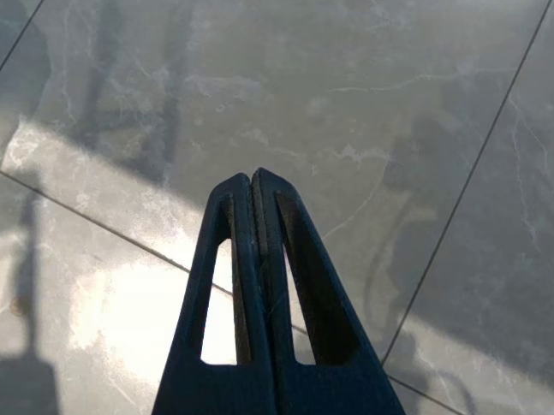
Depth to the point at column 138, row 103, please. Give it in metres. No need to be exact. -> 0.67 m, roughly.
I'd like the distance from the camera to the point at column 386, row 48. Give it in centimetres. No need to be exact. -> About 70 cm.
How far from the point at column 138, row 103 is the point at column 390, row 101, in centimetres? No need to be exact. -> The distance is about 31 cm.
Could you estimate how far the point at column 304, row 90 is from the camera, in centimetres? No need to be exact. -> Estimated at 69 cm.
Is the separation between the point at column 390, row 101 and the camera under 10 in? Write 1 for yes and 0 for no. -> 0
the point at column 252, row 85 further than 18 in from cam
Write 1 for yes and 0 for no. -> 1
